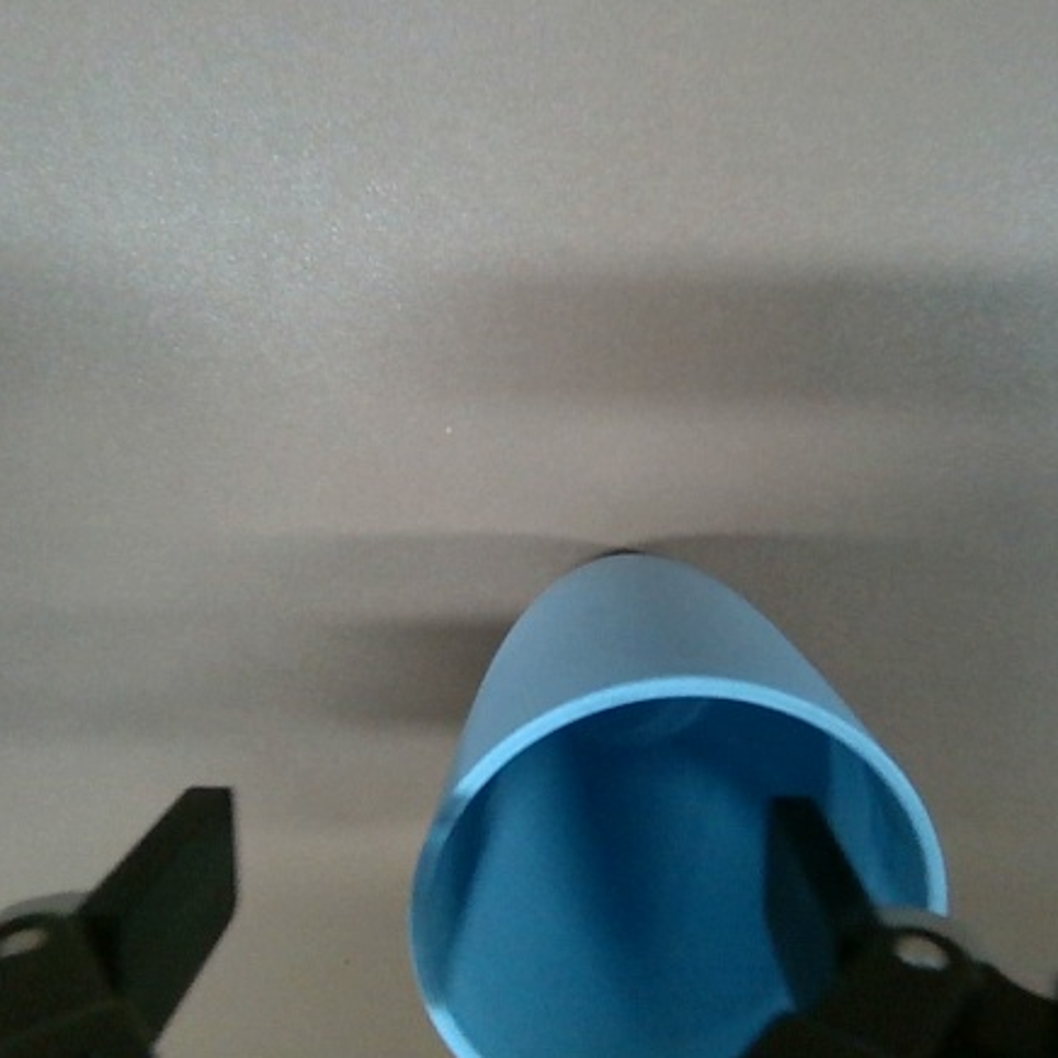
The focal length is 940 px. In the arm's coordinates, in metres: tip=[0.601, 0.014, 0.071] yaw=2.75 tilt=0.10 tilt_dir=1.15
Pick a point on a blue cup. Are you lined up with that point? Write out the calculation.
Blue cup: at (588, 884)
Where the gripper would land: (520, 690)
Error right in the image ≈ 0.015 m
Error up in the image ≈ -0.022 m
Image right, in the arm's axes = (cos(yaw), sin(yaw)) = (cos(2.75), sin(2.75)) = (-0.924, 0.382)
Image up, in the arm's axes = (-sin(yaw), cos(yaw)) = (-0.382, -0.924)
Move = error right × image right + error up × image up = 0.015 × (-0.924, 0.382) + (-0.022) × (-0.382, -0.924) = (-0.005, 0.026) m
Goal = tip + move = (0.601, 0.014) + (-0.005, 0.026) = (0.596, 0.040) m
Distance to move = √((-0.005)² + 0.026²) = 0.026 m
Lined up (within 0.02 m)? 0.026 ≥ 0.02, so no
